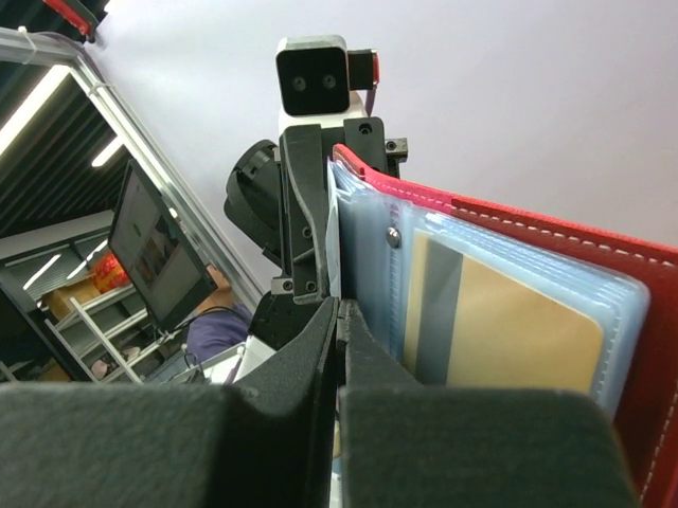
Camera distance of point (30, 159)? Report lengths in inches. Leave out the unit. 130
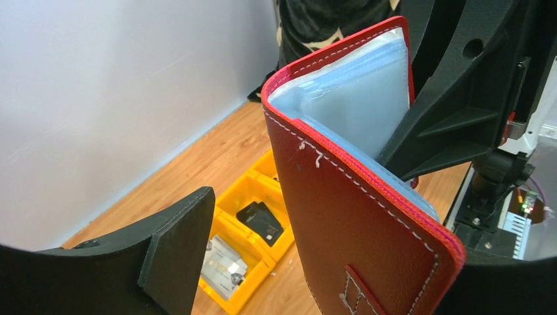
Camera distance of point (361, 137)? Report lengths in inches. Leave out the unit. 5
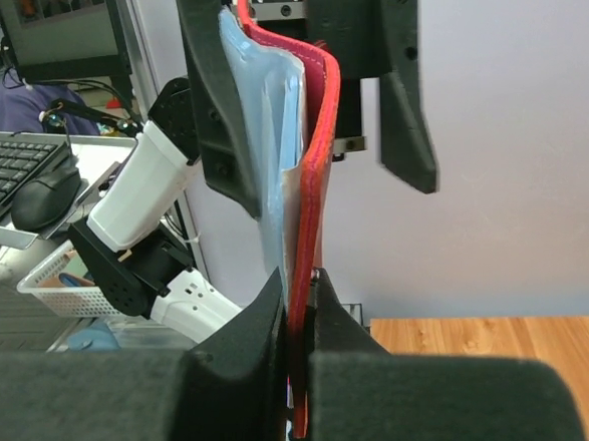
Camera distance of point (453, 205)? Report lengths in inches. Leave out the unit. 28
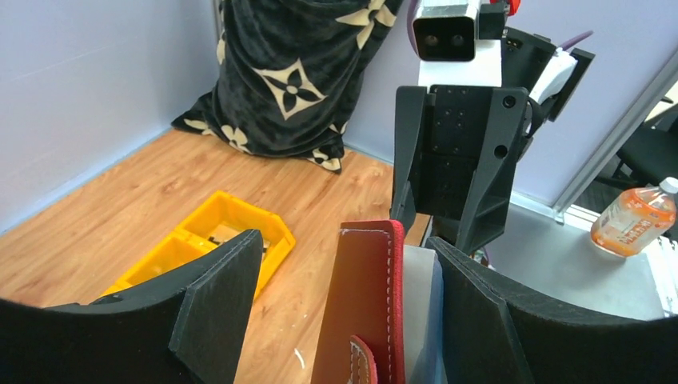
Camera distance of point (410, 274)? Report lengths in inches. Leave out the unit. 5
